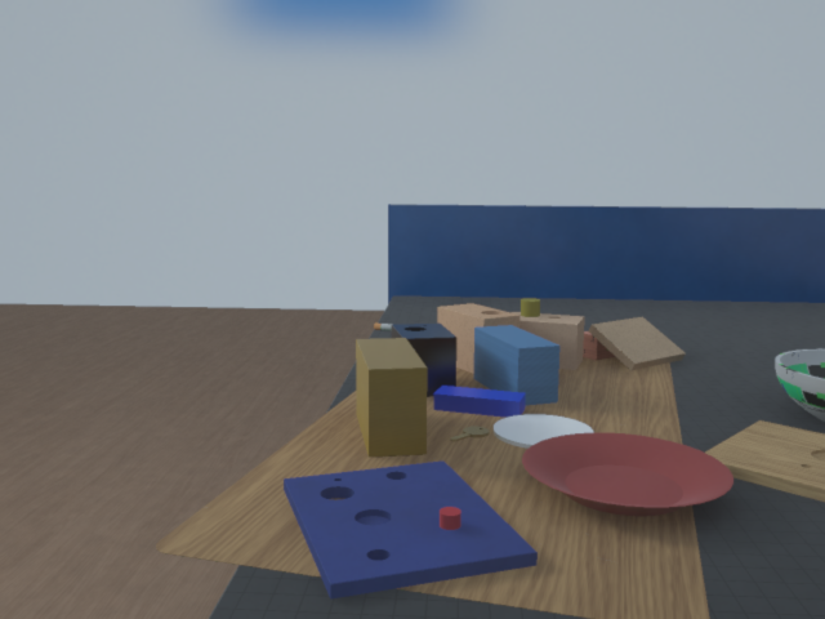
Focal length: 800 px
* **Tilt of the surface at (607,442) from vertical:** 61°
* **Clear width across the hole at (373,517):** 2.7 centimetres
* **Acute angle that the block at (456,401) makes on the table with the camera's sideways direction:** 18°
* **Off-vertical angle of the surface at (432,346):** 0°
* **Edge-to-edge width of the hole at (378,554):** 1.5 centimetres
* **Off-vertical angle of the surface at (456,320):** 1°
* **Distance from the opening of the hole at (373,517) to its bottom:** 0.5 centimetres
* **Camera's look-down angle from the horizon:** 10°
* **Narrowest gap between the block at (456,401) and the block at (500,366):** 0.8 centimetres
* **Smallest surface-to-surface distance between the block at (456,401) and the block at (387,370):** 3.2 centimetres
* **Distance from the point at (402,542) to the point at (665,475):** 26.0 centimetres
